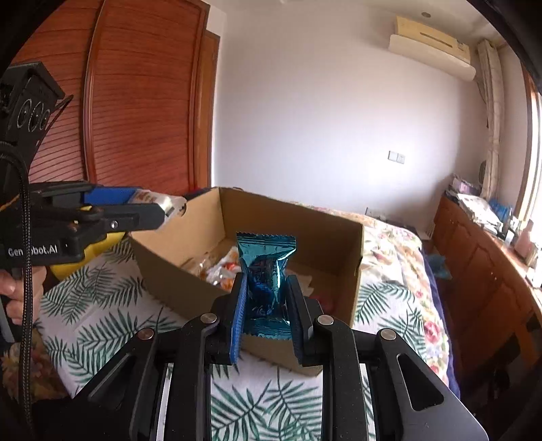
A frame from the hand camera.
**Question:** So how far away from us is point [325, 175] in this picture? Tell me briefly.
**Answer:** Point [325, 175] is at a depth of 1.935 m.

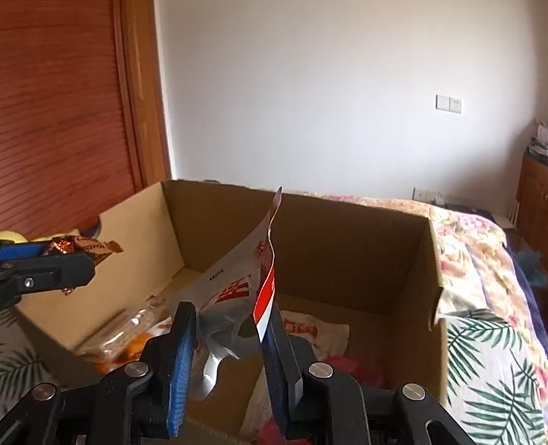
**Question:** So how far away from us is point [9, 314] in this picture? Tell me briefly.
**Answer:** Point [9, 314] is at a depth of 0.285 m.

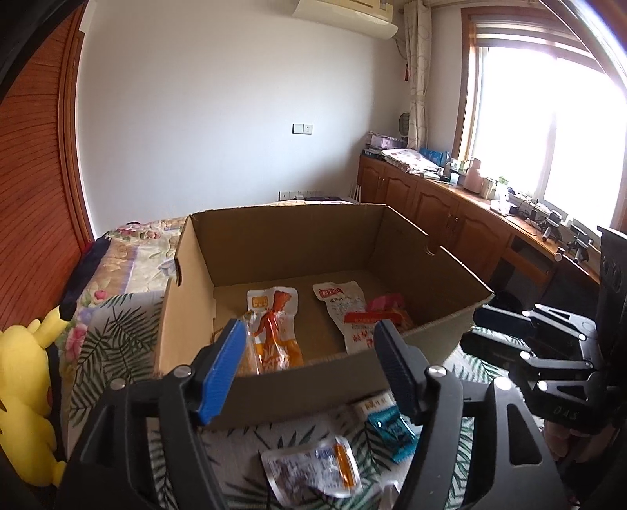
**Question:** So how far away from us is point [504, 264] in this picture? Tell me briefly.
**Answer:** Point [504, 264] is at a depth of 1.034 m.

